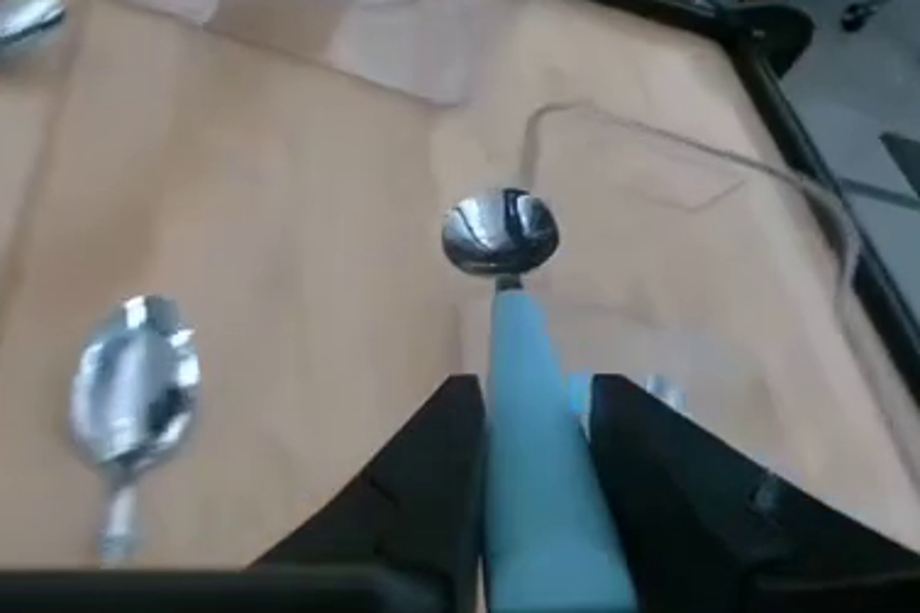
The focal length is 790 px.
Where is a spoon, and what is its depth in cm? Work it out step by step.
Location: (140, 367)
Endpoints: (71, 410), (177, 445)
Size in pixels = √((177 - 71)² + (445 - 410)²) = 112 px
Physical size ≈ 3.7 cm
Depth = focal length × physical size / size in pixels = 790 × 3.7 / 112 = 26.1 cm
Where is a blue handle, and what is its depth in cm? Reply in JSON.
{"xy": [557, 575], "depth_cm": 7.5}
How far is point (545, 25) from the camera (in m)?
0.58
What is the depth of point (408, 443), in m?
0.08
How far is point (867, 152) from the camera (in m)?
2.60
